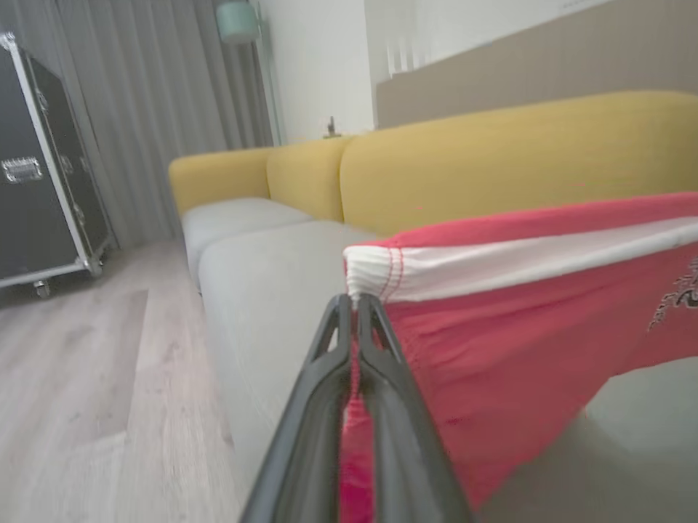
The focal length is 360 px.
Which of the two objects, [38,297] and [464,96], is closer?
[464,96]

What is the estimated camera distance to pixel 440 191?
924 millimetres

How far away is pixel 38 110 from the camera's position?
174.6cm

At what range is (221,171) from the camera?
2.38 metres

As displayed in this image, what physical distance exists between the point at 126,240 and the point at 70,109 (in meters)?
1.02

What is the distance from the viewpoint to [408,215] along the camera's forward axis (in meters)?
1.07

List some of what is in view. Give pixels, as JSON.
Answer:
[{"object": "white band", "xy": [539, 261]}]

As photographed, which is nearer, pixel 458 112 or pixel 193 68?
pixel 458 112

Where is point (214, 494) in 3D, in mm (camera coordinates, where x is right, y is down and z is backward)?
(-274, 476, -697)

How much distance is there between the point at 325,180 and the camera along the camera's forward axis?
155.2 cm

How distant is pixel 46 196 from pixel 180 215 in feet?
2.45

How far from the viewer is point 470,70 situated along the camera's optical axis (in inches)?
45.65

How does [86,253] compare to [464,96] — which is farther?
[86,253]

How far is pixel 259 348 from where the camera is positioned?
1.835 feet

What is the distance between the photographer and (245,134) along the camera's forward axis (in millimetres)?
3218

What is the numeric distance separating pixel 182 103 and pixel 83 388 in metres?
2.58

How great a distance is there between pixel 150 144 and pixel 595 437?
11.058 feet

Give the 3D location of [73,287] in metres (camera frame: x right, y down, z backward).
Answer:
(-1.627, 0.152, -2.070)
